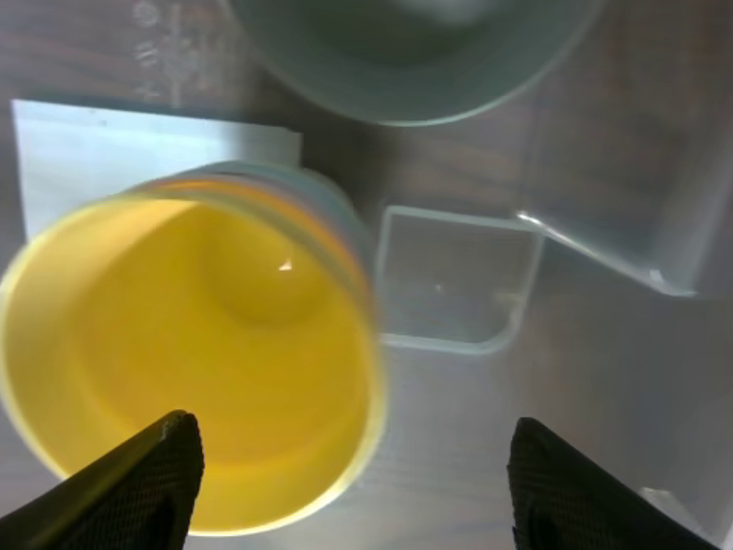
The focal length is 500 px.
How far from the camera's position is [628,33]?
214 mm

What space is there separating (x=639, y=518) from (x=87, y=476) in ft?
0.24

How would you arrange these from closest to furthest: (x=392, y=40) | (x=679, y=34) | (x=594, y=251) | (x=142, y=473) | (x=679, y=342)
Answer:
(x=142, y=473)
(x=392, y=40)
(x=679, y=34)
(x=594, y=251)
(x=679, y=342)

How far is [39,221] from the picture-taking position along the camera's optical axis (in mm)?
224

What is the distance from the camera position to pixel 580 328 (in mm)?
265

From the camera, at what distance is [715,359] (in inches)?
10.88

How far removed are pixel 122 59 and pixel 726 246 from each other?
0.29m

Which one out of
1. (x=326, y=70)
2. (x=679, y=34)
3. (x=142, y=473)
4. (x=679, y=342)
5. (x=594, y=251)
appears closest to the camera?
(x=142, y=473)

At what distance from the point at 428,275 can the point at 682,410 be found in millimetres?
172

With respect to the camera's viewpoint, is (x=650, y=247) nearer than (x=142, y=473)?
No

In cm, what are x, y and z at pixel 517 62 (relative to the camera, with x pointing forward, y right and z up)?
(16.3, 4.9, 6.9)

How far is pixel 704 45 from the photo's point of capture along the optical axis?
217 millimetres

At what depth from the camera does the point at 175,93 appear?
8.20 inches

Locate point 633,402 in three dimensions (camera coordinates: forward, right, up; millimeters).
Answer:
(284, 149, -71)

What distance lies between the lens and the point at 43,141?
212 mm

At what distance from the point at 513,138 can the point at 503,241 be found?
0.159ft

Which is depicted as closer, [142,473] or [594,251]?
[142,473]

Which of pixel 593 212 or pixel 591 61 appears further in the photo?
pixel 593 212

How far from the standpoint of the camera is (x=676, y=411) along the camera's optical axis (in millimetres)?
288

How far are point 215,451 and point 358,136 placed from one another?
14.1 centimetres

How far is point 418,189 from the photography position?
0.23 metres

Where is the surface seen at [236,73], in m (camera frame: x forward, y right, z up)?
(0.207, -0.055, 0.084)

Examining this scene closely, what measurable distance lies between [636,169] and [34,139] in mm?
271
